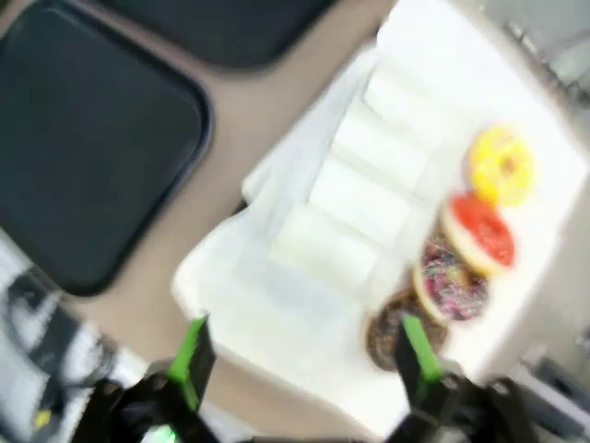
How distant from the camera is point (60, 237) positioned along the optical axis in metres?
0.294

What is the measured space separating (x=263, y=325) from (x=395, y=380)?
0.163m

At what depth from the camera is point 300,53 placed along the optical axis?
307 mm

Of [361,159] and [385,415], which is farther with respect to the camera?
[385,415]

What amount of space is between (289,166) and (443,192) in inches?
5.83

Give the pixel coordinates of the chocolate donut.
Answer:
(391, 335)

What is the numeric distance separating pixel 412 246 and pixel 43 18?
19.59 inches

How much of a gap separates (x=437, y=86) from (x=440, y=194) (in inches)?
4.71

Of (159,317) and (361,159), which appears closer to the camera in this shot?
(361,159)

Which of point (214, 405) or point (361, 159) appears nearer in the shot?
point (361, 159)

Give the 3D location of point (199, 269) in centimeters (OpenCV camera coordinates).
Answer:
(-8.2, 3.6, 27.7)

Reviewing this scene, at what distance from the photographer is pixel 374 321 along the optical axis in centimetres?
31.0

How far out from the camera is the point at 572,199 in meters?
0.342

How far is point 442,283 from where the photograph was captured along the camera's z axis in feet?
0.898

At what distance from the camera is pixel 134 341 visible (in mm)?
317

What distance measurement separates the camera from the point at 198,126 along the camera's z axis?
0.990 ft

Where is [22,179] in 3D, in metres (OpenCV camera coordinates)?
(-0.306, -0.054, 0.281)

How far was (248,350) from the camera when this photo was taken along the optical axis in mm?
298
